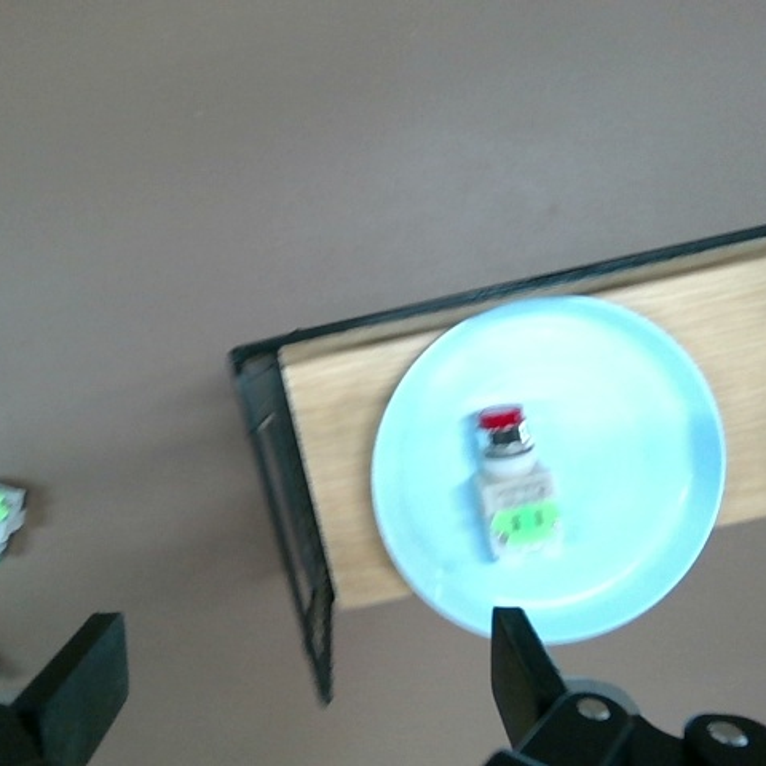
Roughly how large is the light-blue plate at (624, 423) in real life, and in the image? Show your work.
Real span ≈ 18.7 cm
Edges: (372, 469), (725, 469)
Apparent span = 725 - 372 = 353 px
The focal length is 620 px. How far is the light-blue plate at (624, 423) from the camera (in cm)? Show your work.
Distance = focal length * real span / apparent span = 620 * 18.7 / 353 = 32.8 cm
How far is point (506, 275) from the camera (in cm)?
48.5
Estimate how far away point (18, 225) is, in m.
0.474
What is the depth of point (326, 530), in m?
0.340
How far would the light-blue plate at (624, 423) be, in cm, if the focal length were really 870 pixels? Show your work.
Distance = focal length * real span / apparent span = 870 * 18.7 / 353 = 46.1 cm
